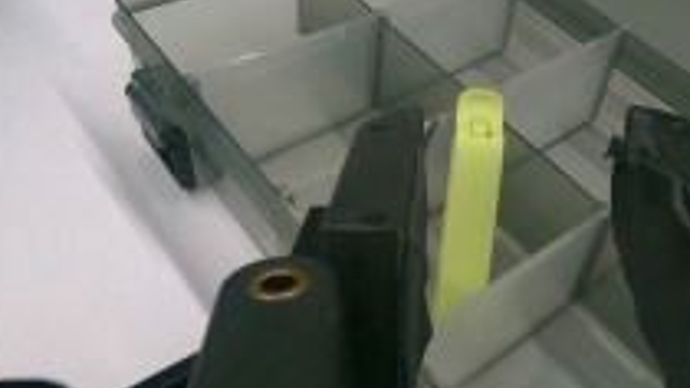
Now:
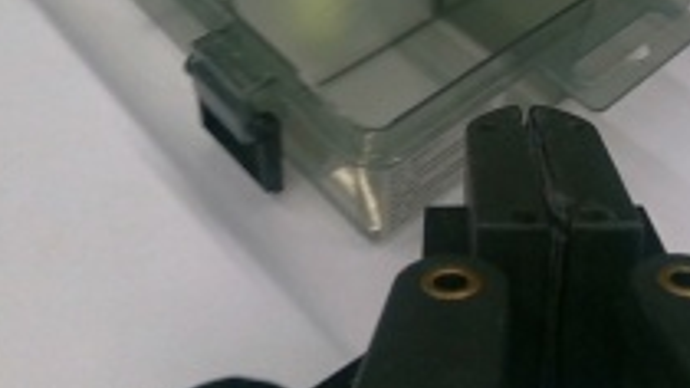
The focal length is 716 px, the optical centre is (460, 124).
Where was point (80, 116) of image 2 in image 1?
out of view
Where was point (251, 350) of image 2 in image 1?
out of view
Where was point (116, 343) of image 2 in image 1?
out of view
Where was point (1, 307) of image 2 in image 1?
out of view
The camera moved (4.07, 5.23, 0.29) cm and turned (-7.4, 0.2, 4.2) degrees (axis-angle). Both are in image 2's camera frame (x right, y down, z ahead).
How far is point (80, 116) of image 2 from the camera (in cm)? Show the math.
Match in image 1: out of view, so can't triangulate
Depth ~ 17.6 cm
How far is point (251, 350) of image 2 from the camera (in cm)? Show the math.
Match in image 1: out of view, so can't triangulate
Depth ~ 14.3 cm
